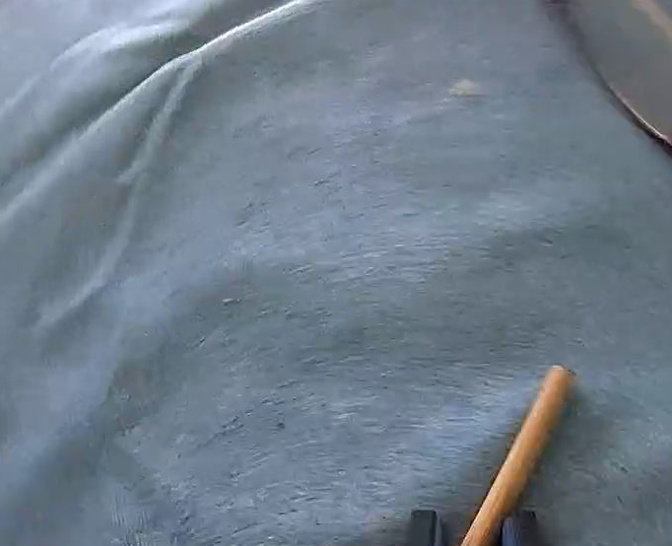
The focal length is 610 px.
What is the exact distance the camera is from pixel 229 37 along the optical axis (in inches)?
7.33

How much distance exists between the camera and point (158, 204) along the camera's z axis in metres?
0.173

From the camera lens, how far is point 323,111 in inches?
6.42

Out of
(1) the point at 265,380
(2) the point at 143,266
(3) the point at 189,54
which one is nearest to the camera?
(1) the point at 265,380

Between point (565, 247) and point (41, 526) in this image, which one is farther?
point (41, 526)

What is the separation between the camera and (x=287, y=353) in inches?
5.64

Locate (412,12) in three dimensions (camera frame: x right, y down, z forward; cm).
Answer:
(1.9, -7.7, 16.6)

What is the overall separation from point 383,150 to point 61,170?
0.116 meters

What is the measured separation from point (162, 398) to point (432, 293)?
7.5 centimetres

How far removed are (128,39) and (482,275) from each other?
16.1cm

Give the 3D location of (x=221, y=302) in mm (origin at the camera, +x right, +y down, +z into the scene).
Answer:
(-30, 7, 154)

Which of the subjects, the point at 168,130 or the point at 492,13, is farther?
the point at 168,130

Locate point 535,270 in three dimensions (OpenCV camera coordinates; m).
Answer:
(0.044, -0.001, 0.129)

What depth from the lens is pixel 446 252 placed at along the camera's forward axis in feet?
0.451

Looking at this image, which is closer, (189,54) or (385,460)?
(385,460)

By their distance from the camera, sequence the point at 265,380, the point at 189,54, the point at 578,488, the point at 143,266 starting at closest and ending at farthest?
the point at 578,488
the point at 265,380
the point at 143,266
the point at 189,54

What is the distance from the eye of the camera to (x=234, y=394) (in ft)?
0.475

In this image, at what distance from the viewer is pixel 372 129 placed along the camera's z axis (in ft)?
0.511

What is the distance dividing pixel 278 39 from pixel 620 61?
3.93 inches

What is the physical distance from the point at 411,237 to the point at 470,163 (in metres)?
0.023

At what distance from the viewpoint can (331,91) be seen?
0.541 ft

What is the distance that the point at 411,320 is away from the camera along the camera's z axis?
0.444ft
